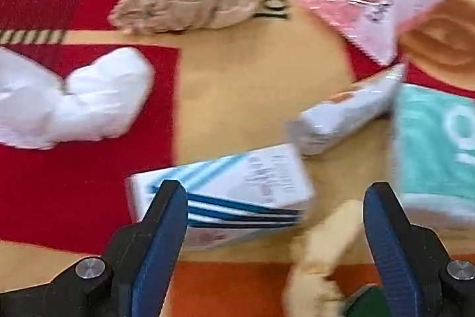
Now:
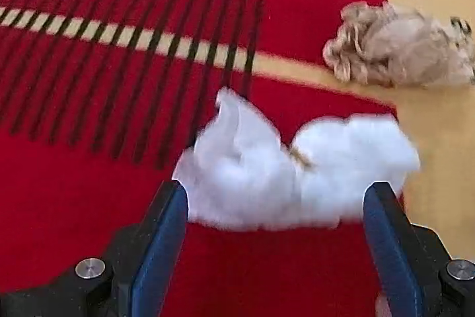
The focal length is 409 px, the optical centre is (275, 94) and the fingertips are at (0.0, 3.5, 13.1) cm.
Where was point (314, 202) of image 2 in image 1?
[66, 116]
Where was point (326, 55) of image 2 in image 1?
[113, 18]
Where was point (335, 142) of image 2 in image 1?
[89, 73]
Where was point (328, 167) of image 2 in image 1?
[81, 92]
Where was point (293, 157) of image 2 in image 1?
[60, 90]
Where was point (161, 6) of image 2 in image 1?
[9, 12]
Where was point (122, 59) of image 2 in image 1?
out of view
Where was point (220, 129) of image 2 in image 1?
out of view
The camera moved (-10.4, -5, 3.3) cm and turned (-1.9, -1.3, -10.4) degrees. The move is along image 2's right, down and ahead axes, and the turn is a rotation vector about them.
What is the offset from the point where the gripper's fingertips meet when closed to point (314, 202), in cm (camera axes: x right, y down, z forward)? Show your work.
Same point in image 1: (66, 116)
Lens distortion: too large to triangulate
Estimated depth ~ 13.8 cm
Right of the camera ~ 1.3 cm
Down from the camera ~ 3.8 cm
From the fingertips = (right, down, depth) - fingertips = (1.3, 3.8, 13.8) - (0.0, 3.5, 13.1) = (1.3, 0.3, 0.7) cm
Is that point where the fingertips would close? maybe
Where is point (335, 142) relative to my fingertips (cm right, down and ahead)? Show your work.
Same point in image 1: (89, 73)
Lens distortion: too large to triangulate
Estimated depth ~ 14.8 cm
Right of the camera = (x - centre x) * depth / focal length = (335 - 275) * 14.8 / 409 = 2.2 cm
Down from the camera = (y - centre y) * depth / focal length = (142 - 94) * 14.8 / 409 = 1.7 cm
From the fingertips = (right, down, depth) - fingertips = (2.2, 1.7, 14.8) - (0.0, 3.5, 13.1) = (2.2, -1.8, 1.7) cm
Is that point where the fingertips would close? no
